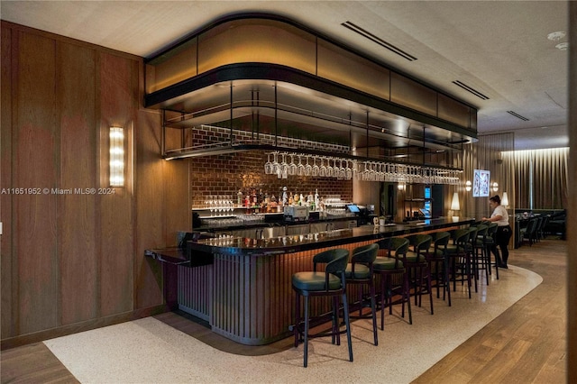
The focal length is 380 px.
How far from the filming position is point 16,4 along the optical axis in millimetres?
3645

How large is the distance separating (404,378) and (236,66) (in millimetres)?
3324

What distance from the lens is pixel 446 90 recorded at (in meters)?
6.75

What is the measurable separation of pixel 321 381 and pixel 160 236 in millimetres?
3063

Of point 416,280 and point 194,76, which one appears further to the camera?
point 416,280

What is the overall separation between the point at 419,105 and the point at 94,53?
15.8 feet

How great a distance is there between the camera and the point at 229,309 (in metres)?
4.17

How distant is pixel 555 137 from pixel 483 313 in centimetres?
944

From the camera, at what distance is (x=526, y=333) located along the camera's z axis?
171 inches

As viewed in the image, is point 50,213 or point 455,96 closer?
point 50,213

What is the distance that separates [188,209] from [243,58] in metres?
2.54

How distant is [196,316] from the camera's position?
195 inches

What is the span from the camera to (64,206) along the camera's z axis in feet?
14.5

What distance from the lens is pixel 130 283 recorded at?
4922 millimetres

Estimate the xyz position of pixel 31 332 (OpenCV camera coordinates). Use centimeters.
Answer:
(-281, 153, 414)

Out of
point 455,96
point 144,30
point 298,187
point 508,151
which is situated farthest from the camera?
point 508,151

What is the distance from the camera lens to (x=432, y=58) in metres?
5.16

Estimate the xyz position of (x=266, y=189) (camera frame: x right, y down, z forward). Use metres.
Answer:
(-0.44, -0.05, 7.60)

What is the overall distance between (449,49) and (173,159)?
12.8 feet

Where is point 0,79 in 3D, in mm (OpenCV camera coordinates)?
(-3011, -1173, 3973)

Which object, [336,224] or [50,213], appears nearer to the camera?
[50,213]

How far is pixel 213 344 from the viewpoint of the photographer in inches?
158

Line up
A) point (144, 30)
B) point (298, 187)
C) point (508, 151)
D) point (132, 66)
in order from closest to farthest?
point (144, 30)
point (132, 66)
point (298, 187)
point (508, 151)
